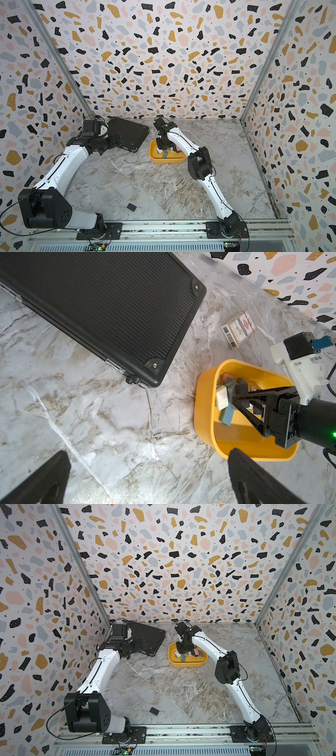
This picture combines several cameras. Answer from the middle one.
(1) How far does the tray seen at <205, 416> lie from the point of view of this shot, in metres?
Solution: roughly 0.279 metres
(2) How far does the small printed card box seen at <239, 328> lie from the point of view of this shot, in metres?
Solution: roughly 0.377 metres
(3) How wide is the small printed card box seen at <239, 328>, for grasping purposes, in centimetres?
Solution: roughly 5.8 centimetres
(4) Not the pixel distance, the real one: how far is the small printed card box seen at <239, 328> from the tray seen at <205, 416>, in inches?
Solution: roughly 8.8 inches
